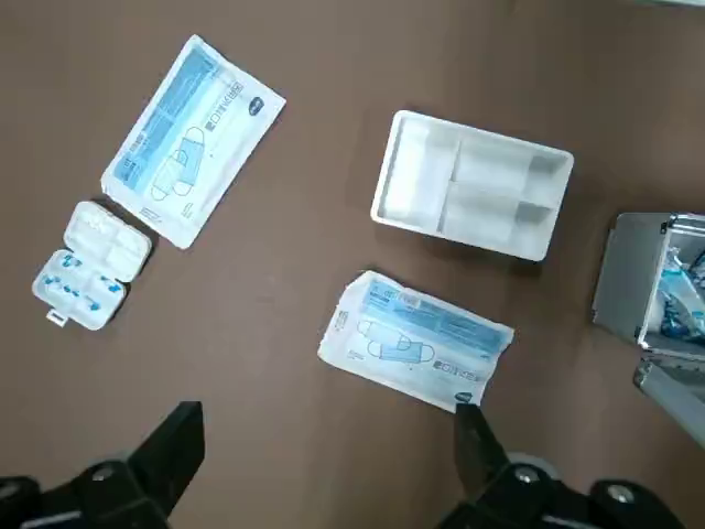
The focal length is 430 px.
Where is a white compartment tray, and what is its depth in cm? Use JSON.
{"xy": [466, 184], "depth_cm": 57.0}
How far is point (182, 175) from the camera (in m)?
0.572
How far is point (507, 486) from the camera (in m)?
0.092
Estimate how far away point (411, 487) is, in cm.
63.4
